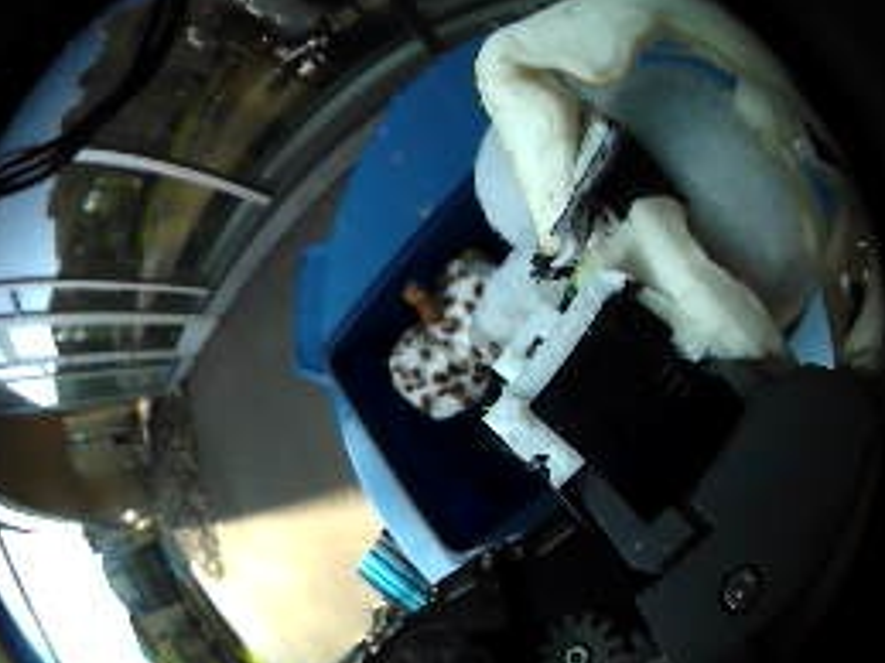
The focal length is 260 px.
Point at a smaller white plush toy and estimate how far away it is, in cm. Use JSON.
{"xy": [439, 363], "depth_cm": 20.4}
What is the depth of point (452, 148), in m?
0.26
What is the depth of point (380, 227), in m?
0.32
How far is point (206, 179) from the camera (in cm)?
95.5
